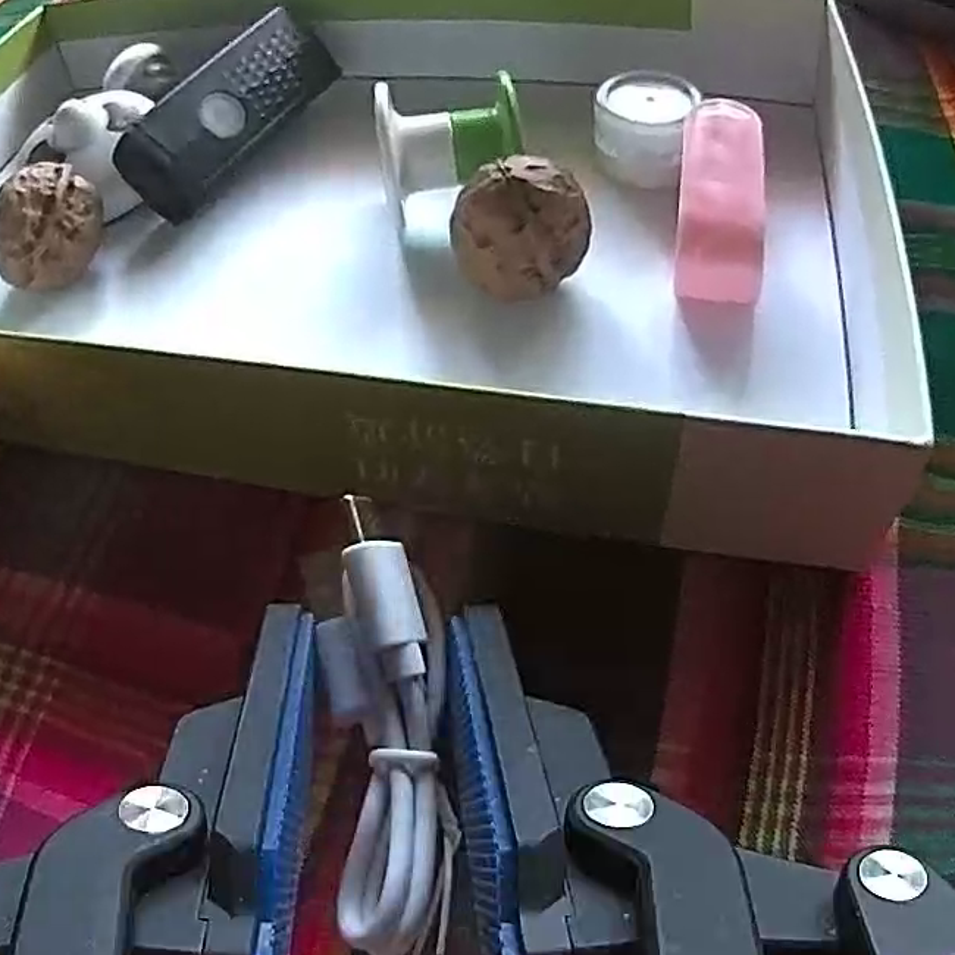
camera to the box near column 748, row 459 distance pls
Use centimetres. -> 12 cm
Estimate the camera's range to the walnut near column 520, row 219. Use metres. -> 0.17 m
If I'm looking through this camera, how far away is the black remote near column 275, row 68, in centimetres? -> 23 cm
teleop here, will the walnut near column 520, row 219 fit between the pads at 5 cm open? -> yes
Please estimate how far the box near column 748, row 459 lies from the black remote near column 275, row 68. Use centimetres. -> 16 cm
